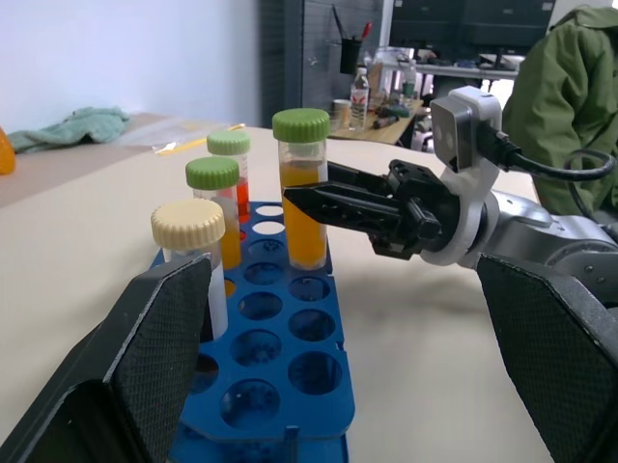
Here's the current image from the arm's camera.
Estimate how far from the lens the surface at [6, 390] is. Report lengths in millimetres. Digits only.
222
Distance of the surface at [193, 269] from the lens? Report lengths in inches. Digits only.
3.5
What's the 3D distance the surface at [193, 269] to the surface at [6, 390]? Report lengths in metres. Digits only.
0.220
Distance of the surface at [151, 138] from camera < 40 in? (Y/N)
Y.
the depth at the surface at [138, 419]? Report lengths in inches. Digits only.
2.4
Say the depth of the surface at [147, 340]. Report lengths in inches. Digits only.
2.6
